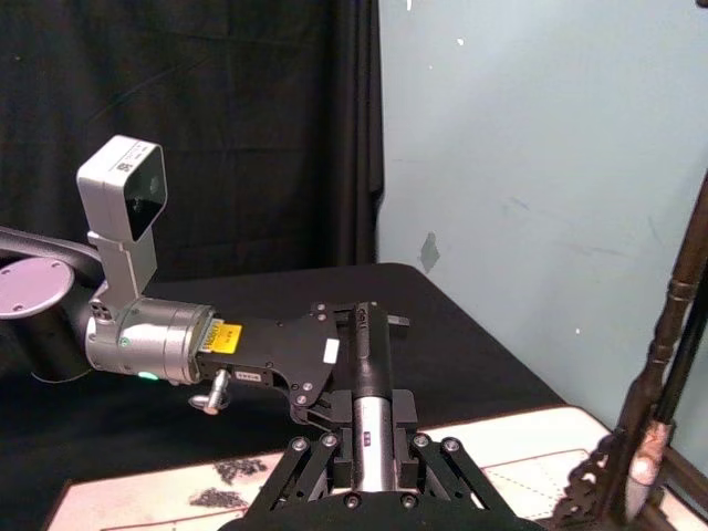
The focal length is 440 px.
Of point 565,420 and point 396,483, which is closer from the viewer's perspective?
point 396,483

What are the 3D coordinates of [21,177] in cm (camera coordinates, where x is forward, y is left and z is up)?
(70.9, 55.1, 14.7)

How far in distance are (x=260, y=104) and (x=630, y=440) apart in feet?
2.60

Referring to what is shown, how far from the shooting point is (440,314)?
60.2 centimetres

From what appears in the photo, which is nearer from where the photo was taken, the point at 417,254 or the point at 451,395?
the point at 451,395

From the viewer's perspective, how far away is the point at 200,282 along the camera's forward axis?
685 millimetres

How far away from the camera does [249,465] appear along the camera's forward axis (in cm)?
36.5

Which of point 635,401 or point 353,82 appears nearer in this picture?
point 635,401

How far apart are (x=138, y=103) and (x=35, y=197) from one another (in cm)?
23.5

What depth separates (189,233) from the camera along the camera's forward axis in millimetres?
866

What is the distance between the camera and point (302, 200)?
949 mm

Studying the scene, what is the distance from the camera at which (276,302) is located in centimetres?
63.0

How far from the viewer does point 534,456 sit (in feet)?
1.29

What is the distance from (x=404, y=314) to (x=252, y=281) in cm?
24.9

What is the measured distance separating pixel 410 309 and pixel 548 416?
9.15 inches

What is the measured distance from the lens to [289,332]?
1.013 ft

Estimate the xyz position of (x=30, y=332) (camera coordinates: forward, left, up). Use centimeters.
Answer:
(28.6, 21.6, -4.4)

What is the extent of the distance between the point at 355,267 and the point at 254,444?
1.280ft

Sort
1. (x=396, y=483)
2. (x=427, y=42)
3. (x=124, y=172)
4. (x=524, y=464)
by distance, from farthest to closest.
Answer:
(x=427, y=42)
(x=524, y=464)
(x=124, y=172)
(x=396, y=483)

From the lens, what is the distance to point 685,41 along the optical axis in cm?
33.5

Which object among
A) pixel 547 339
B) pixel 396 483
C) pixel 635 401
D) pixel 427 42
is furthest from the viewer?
pixel 427 42

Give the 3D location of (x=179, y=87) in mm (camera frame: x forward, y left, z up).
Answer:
(765, 312, 317)

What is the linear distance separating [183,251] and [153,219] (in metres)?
0.66
